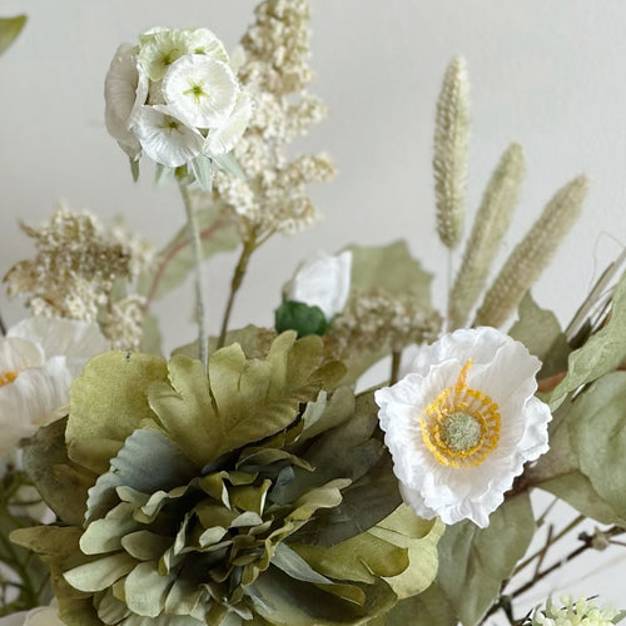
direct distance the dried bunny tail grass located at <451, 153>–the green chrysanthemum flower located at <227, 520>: 9.8 in
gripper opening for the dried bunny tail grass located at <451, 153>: 0.6 in
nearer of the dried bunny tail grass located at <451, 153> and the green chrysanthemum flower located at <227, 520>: the green chrysanthemum flower
